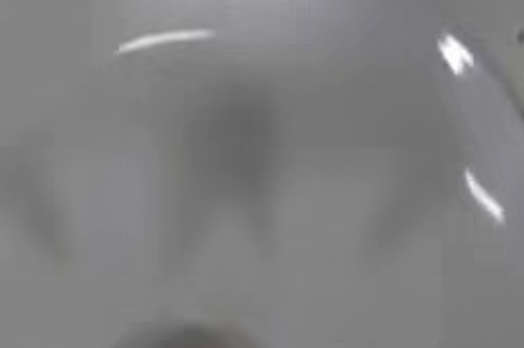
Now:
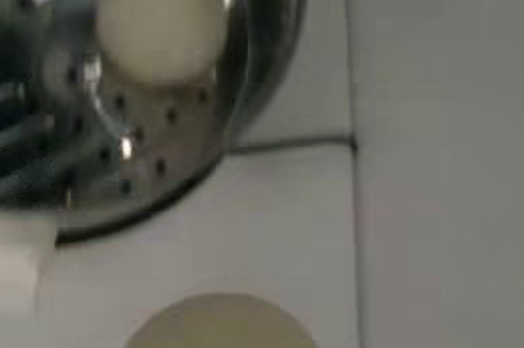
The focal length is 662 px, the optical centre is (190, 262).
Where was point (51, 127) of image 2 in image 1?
out of view
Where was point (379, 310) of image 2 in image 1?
out of view
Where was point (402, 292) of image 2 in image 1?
out of view
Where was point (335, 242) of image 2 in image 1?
out of view
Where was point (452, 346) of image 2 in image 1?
out of view
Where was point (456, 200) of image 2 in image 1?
out of view
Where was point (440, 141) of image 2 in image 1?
out of view
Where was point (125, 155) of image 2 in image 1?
out of view
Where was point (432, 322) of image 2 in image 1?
out of view
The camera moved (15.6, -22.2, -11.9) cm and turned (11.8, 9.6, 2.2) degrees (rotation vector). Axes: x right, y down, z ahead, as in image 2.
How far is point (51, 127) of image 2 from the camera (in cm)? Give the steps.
In image 1: out of view, so can't triangulate
Estimated depth ≈ 37.6 cm
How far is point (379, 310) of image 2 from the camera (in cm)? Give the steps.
In image 1: out of view, so can't triangulate
Estimated depth ≈ 56.6 cm
